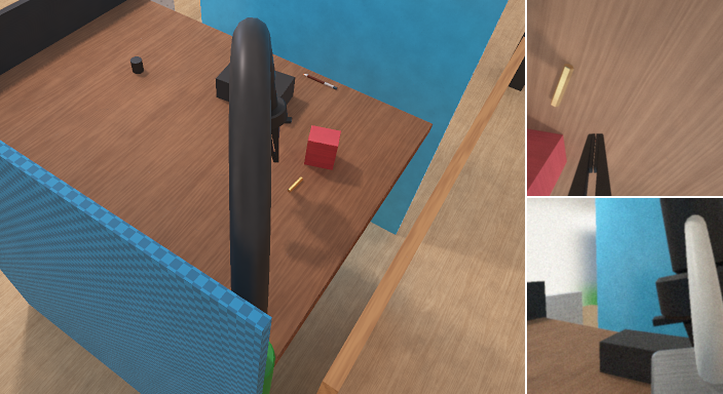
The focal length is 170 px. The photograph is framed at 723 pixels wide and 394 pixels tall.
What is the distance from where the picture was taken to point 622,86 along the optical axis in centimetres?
15.7

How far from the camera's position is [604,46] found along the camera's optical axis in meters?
0.141

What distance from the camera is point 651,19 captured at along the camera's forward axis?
128mm

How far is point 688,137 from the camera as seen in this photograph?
0.581 feet

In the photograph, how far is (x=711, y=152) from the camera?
0.602ft

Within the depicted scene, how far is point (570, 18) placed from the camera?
13.3 cm

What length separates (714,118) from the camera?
0.534 feet

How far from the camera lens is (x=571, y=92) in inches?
6.54

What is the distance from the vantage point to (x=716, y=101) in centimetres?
15.4

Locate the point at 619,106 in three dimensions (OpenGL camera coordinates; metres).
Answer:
(-0.006, -0.009, -0.168)
